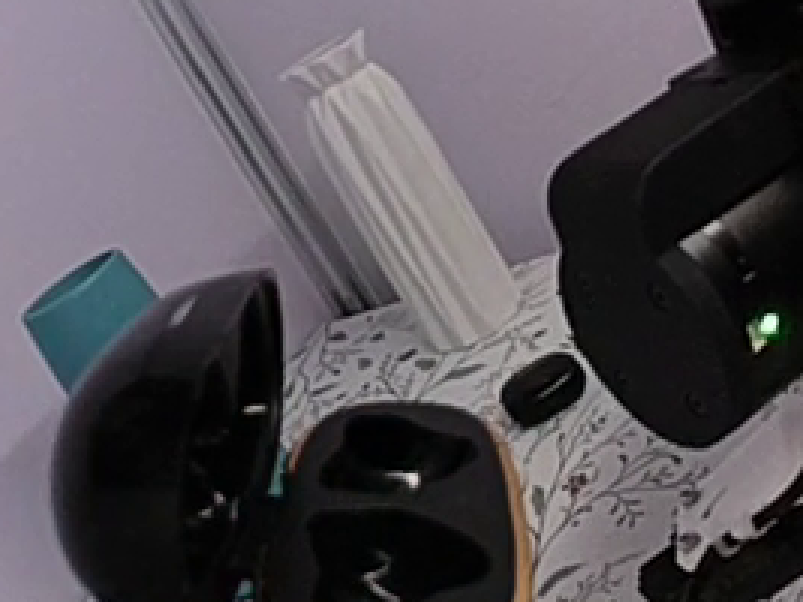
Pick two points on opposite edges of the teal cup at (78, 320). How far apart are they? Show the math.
Physical span ≈ 7.3 cm
Endpoints: (43, 356), (133, 266)
Apparent span = √((133 − 43)² + (356 − 266)²) = 127 px
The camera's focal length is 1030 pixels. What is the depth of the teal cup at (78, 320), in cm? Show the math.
Distance from the camera = focal length × physical span / apparent span = 1030 × 7.3 / 127 = 59.2 cm
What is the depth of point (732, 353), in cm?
19.5
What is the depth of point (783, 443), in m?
0.277
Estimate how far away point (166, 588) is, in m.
0.075
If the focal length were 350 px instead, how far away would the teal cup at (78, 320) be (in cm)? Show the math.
Distance from the camera = focal length × physical span / apparent span = 350 × 7.3 / 127 = 20.1 cm
